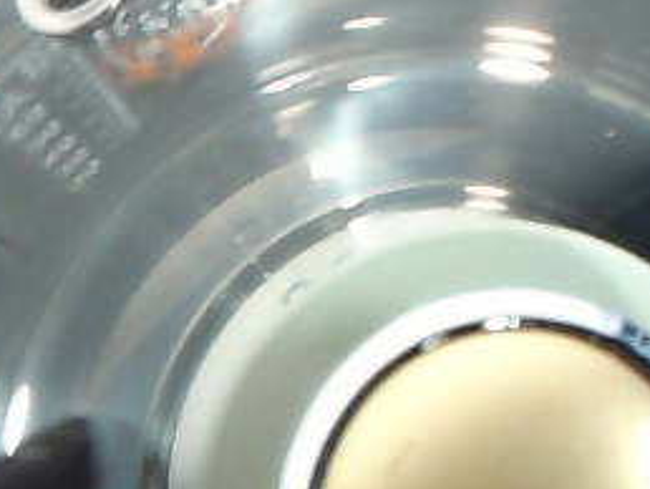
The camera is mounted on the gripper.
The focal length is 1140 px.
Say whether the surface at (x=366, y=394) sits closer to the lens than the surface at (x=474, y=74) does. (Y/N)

Y

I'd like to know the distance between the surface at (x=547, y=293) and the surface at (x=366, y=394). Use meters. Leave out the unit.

0.021

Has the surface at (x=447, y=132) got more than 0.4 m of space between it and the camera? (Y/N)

N

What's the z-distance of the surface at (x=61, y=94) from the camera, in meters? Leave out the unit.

0.179

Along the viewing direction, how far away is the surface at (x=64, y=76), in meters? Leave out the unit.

0.178

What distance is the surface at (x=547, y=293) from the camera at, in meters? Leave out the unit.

0.116

